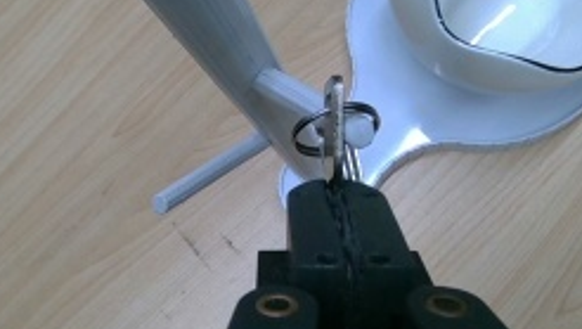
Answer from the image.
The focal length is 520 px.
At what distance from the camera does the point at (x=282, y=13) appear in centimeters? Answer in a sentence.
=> The point at (x=282, y=13) lies at roughly 36.8 cm from the camera.
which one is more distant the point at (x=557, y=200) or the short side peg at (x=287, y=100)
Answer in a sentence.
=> Between the short side peg at (x=287, y=100) and the point at (x=557, y=200), the one that lies farther from the camera is the point at (x=557, y=200).
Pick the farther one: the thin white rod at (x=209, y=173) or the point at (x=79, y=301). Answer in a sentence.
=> Between the thin white rod at (x=209, y=173) and the point at (x=79, y=301), the object deeper in the scene is the point at (x=79, y=301).
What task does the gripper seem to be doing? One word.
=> Hanging
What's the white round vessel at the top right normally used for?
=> It's normally used for holding a drink.
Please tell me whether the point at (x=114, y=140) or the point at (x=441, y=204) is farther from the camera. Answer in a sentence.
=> Of the point at (x=114, y=140) and the point at (x=441, y=204), the more distant from the viewpoint is the point at (x=114, y=140).
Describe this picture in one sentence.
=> A black gripper holds a key on a metal ring up against a peg of a grey stand, with a white cup and saucer nearby on a wood-grain surface.
